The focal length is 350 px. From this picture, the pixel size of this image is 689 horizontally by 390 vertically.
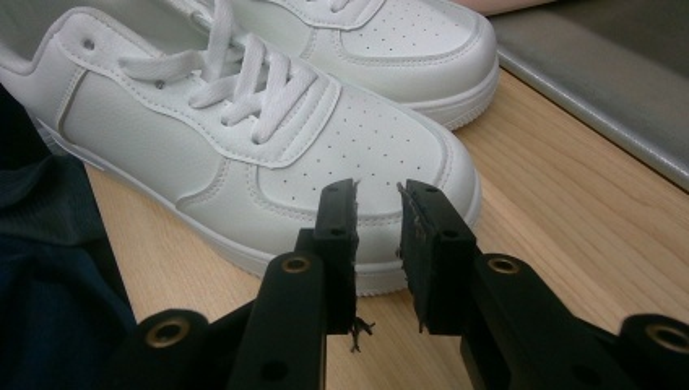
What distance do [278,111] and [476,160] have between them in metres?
0.130

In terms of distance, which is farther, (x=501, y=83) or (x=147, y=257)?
(x=501, y=83)

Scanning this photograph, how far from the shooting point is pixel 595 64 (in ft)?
0.803

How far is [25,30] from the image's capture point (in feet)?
0.530

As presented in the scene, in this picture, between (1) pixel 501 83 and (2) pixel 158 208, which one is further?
(1) pixel 501 83

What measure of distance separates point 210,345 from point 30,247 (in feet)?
0.908

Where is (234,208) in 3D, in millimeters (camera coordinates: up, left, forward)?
(-5, 45, 148)

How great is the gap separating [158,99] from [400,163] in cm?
10.5

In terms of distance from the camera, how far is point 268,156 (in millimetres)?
135

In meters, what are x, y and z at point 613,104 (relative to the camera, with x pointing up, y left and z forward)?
(0.058, -0.173, 0.224)

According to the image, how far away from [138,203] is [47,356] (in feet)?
0.312

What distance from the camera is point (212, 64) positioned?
152 millimetres

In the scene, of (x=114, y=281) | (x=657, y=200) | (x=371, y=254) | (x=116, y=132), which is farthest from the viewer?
(x=114, y=281)

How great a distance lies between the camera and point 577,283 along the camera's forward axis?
17.2 cm

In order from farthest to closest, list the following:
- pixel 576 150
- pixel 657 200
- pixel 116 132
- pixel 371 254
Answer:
pixel 576 150
pixel 657 200
pixel 116 132
pixel 371 254

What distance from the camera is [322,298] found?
2.56 inches

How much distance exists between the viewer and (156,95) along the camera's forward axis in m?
0.149

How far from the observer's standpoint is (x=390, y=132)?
0.149m

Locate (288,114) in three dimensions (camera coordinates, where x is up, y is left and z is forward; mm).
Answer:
(34, 23, 148)

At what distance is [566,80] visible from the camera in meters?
0.238

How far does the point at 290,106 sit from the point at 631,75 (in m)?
0.237

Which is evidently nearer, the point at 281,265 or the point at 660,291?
the point at 281,265

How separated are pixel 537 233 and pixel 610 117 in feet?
0.313
